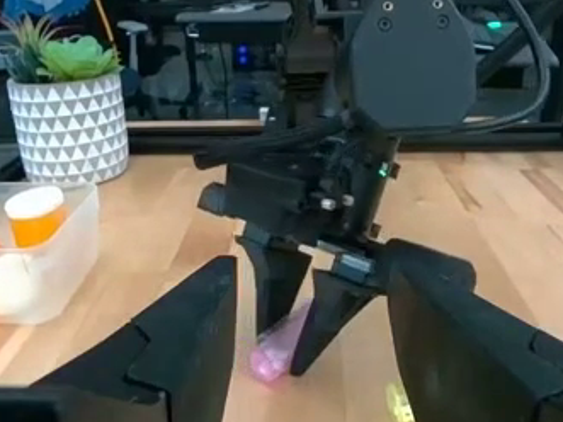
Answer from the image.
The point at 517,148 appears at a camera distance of 755 mm.
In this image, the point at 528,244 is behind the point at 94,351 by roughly 442 mm.
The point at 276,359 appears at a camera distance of 350 mm.
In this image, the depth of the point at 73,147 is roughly 638 mm.
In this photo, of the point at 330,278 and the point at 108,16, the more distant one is the point at 108,16.
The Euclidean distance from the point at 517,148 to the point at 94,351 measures 776 mm.
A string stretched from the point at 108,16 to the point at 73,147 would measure 2851 mm.
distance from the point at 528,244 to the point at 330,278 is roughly 270 mm
